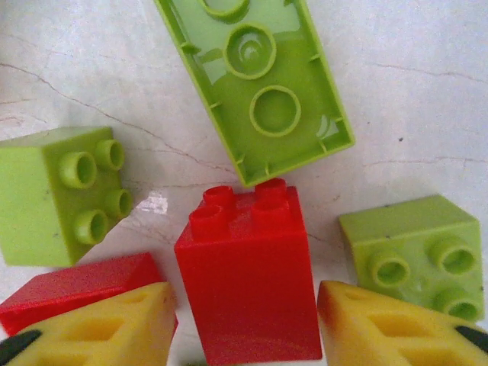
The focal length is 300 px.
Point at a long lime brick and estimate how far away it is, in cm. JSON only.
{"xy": [259, 84], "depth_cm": 7.9}
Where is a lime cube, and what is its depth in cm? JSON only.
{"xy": [61, 194], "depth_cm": 7.2}
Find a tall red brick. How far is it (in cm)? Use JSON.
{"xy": [248, 267], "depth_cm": 7.3}
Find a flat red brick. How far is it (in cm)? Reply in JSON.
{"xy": [76, 286], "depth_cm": 9.7}
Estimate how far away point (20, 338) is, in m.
0.061
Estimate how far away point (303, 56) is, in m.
0.077
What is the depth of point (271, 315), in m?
0.078
